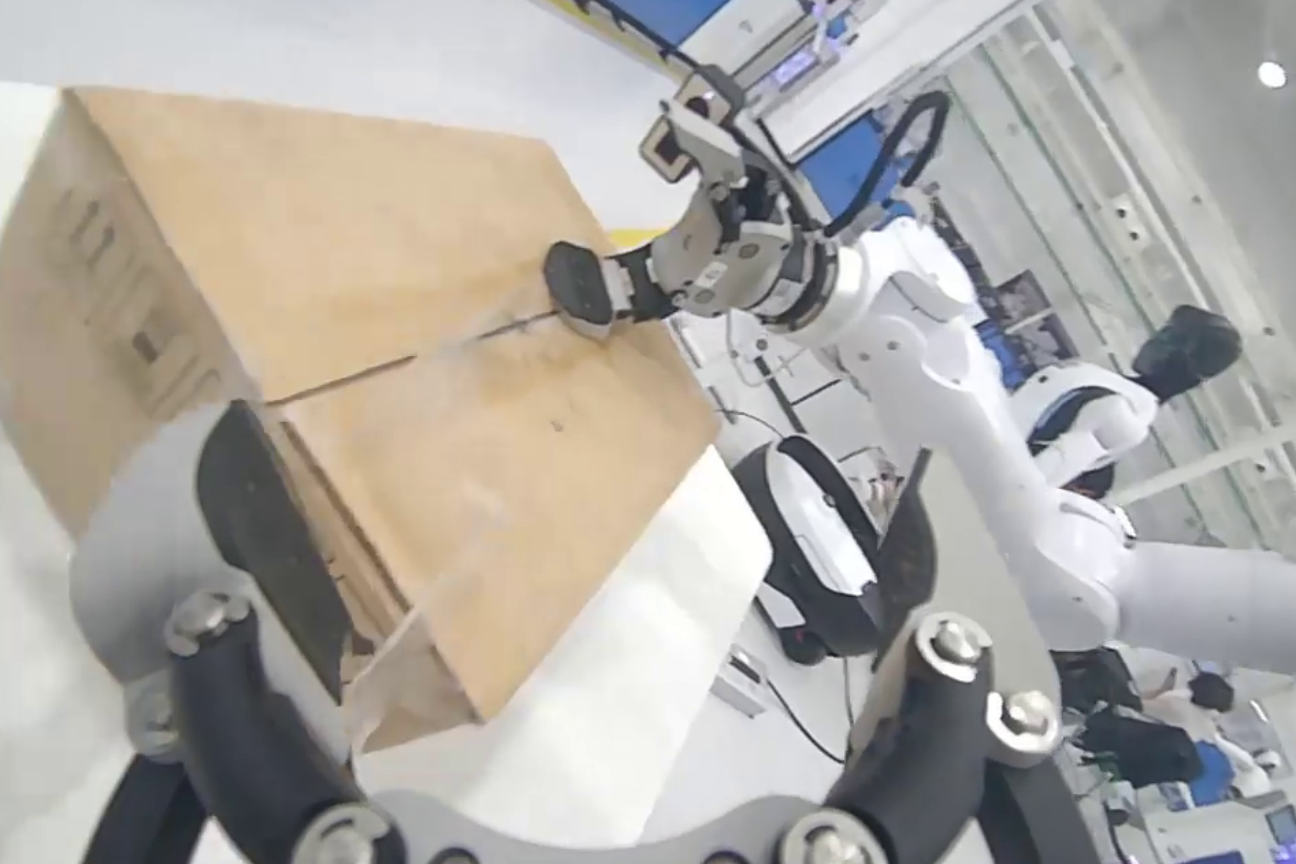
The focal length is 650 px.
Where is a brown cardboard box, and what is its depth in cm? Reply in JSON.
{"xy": [184, 253], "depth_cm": 19.4}
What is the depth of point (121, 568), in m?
0.078
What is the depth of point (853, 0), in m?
5.258
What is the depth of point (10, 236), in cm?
22.3
